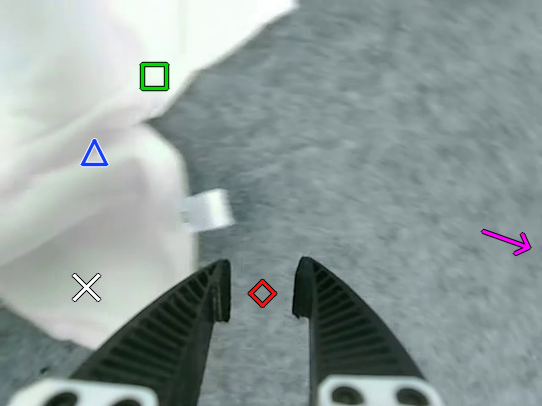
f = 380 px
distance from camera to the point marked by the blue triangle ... 0.162 m
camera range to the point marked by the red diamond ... 0.162 m
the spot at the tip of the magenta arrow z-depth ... 0.151 m
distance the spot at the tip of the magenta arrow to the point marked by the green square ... 0.167 m
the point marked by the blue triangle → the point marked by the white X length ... 0.059 m
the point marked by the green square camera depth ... 0.161 m
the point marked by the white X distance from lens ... 0.168 m
